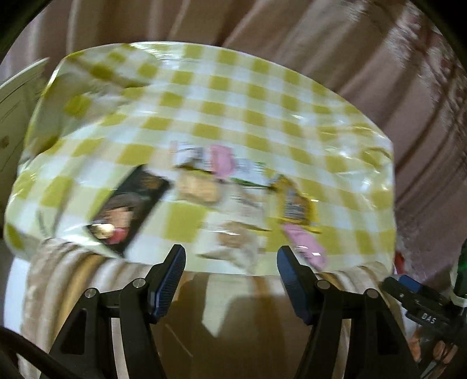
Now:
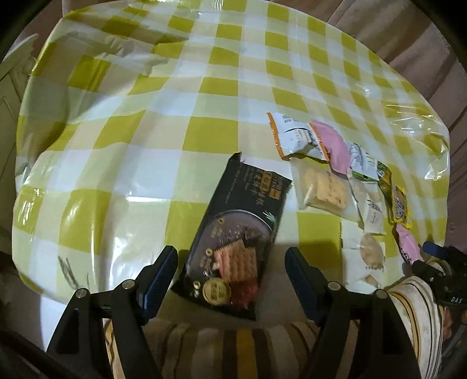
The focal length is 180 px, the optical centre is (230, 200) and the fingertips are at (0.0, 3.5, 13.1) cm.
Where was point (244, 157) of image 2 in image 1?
[148, 167]
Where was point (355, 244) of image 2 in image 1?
[213, 227]
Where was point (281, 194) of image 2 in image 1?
[158, 188]
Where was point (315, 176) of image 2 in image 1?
[189, 179]
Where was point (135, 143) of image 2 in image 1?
[93, 157]
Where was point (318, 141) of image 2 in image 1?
[210, 159]
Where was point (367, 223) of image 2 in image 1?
[231, 214]
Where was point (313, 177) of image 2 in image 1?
[187, 180]
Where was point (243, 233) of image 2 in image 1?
[124, 204]
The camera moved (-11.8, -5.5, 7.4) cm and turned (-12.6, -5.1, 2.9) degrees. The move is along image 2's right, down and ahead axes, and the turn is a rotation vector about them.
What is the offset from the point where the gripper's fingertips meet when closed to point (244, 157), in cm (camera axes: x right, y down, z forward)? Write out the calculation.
Match in image 1: (148, 167)
Lens distortion: too large to triangulate
Estimated depth ~ 17.0 cm
Right of the camera = (x - centre x) * depth / focal length = (244 - 230) * 17.0 / 180 = 1.3 cm
Down from the camera = (y - centre y) * depth / focal length = (157 - 200) * 17.0 / 180 = -4.1 cm
Offset = (right, down, depth) - fingertips = (1.3, -4.1, 17.0) - (0.0, 3.5, 13.1) = (1.3, -7.6, 3.9) cm
Between the fingers? no
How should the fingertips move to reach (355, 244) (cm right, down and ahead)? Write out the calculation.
Match in image 1: (213, 227)
Lens distortion: too large to triangulate
Estimated depth ~ 13.9 cm
Right of the camera ~ 11.9 cm
Down from the camera ~ 4.3 cm
Offset = (right, down, depth) - fingertips = (11.9, 4.3, 13.9) - (0.0, 3.5, 13.1) = (11.9, 0.8, 0.8) cm
Between the fingers? no
